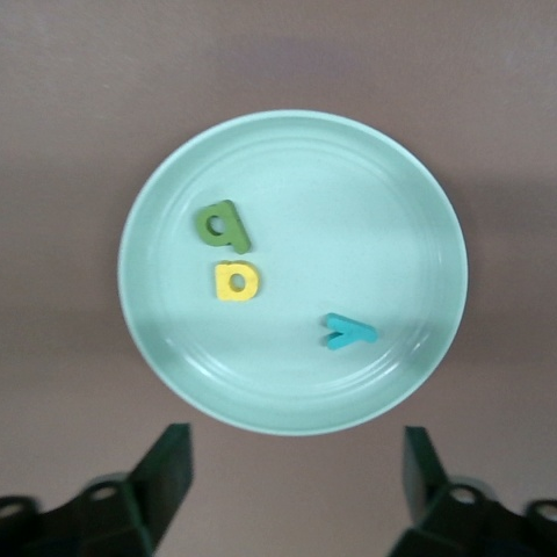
the green plate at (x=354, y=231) offset from gripper (L/R) (cm; count right as positive) = 3
the green plate forward offset from the jaw tips along the approach axis (cm) = 11
vertical error from the gripper's centerline to the green plate, wrist view (cm; use signs: + is up) = 8
